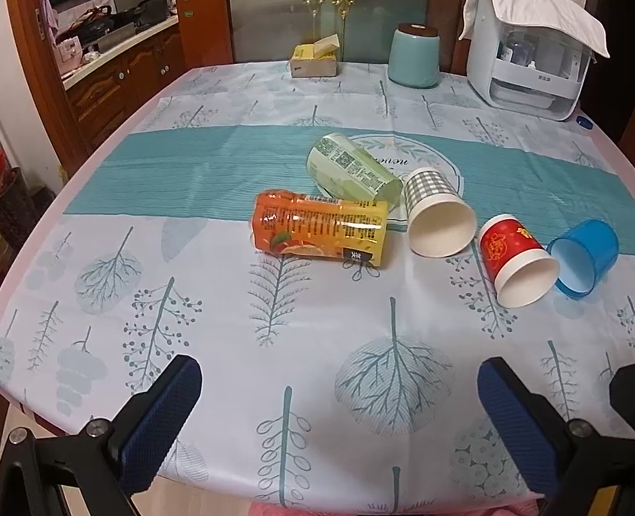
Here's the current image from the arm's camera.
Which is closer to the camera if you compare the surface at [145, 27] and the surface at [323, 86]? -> surface at [323, 86]
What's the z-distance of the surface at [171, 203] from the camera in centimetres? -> 48.9
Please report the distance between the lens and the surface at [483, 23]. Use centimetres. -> 61.1
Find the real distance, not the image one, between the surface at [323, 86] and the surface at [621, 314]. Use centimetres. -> 81.1
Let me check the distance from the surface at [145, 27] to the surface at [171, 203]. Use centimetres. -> 237.0
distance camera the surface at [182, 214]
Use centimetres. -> 47.1
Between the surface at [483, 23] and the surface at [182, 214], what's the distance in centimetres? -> 82.8
